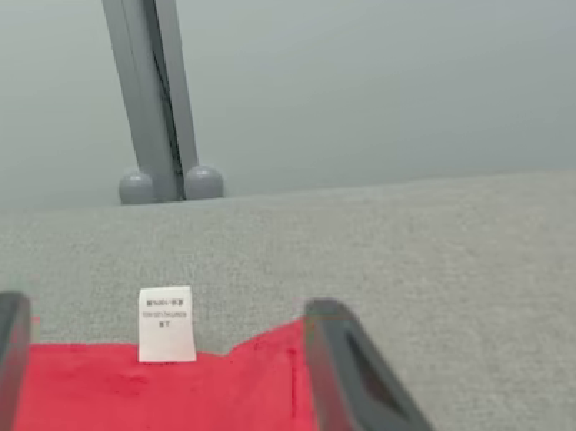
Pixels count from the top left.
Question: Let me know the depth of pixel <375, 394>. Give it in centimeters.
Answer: 9.0

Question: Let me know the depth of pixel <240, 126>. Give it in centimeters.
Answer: 69.2

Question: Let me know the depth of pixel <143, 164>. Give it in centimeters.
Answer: 71.4

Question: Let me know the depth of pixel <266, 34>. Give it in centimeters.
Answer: 64.5

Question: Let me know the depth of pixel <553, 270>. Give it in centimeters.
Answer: 33.8

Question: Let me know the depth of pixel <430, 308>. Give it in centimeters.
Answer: 31.5

